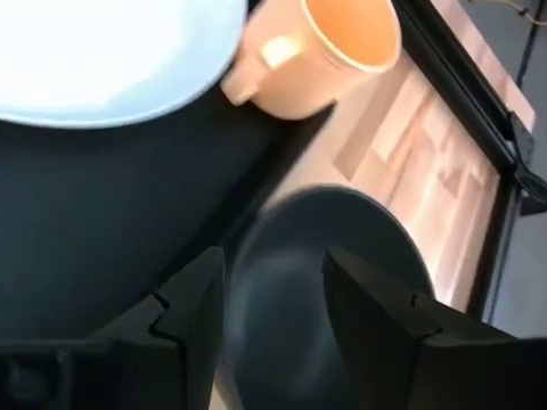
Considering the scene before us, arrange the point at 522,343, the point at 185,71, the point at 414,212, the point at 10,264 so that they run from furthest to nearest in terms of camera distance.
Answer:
the point at 414,212
the point at 185,71
the point at 10,264
the point at 522,343

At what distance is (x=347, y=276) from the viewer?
0.090 meters

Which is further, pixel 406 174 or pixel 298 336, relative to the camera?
pixel 406 174

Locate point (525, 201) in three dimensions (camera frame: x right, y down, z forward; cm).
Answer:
(30.6, -0.5, 46.9)

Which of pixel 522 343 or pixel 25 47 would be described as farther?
pixel 25 47

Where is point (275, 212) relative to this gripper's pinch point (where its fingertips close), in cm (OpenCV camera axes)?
(-0.2, -1.5, 9.2)

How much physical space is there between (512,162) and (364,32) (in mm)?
327

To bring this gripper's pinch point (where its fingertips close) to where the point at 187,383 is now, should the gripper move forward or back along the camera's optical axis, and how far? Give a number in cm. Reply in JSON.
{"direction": "back", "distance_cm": 4.9}

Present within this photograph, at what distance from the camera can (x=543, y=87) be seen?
281.7 centimetres

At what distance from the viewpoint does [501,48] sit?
2.608 m

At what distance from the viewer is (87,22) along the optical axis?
0.719 feet

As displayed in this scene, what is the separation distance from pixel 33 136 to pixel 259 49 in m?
0.141

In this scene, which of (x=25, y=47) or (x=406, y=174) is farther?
(x=406, y=174)

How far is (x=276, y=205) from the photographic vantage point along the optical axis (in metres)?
0.201

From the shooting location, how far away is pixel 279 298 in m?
0.234

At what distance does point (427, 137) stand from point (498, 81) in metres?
0.218

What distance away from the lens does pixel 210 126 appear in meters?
0.256

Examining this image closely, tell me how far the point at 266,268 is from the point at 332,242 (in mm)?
48

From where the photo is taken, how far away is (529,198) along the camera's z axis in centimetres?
47.1

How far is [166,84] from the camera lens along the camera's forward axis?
0.739 feet

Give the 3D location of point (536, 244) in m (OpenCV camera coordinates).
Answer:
(1.495, 0.225, 2.208)

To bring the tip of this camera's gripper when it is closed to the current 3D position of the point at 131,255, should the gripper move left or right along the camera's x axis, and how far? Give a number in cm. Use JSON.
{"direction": "left", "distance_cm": 8.4}

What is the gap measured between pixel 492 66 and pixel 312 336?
0.495 m

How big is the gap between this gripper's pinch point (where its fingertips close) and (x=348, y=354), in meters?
0.030

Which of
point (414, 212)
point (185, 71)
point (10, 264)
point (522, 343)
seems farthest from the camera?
point (414, 212)

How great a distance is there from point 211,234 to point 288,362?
9.3 centimetres

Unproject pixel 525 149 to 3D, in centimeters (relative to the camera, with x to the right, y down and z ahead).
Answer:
(32.1, -7.1, 49.4)
